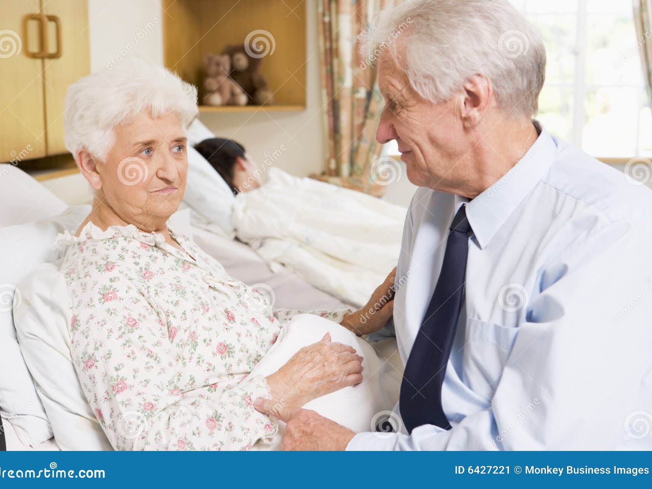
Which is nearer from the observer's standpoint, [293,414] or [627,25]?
[293,414]

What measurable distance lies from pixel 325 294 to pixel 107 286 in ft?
3.57

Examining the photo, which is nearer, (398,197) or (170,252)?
(170,252)

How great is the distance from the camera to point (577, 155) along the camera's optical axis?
108cm

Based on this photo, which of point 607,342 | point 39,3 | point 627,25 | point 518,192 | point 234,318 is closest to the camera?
point 607,342

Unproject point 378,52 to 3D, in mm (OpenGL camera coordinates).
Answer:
(95, 348, -1104)

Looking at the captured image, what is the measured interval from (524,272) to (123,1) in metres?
2.73

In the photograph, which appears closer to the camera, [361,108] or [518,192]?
[518,192]

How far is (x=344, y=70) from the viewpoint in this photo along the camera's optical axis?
14.3 ft

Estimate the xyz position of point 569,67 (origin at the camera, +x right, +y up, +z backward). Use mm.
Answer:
(1724, 1249, -4316)

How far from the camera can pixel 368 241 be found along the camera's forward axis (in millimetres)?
2415

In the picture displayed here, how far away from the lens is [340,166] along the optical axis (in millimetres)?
4512

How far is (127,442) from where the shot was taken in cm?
99

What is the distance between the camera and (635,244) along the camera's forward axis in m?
0.90

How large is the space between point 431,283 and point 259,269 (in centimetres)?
116

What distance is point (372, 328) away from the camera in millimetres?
1466

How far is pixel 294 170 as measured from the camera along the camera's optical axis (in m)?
4.72

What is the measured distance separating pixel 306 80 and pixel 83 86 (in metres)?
3.38

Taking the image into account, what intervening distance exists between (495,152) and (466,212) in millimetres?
116

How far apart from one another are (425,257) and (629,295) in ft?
1.39

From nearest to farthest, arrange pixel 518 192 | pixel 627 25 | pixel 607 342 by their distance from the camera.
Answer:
1. pixel 607 342
2. pixel 518 192
3. pixel 627 25

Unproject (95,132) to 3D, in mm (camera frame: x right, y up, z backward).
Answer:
(-461, 224, -1215)

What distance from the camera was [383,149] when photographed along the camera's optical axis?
4.51 m
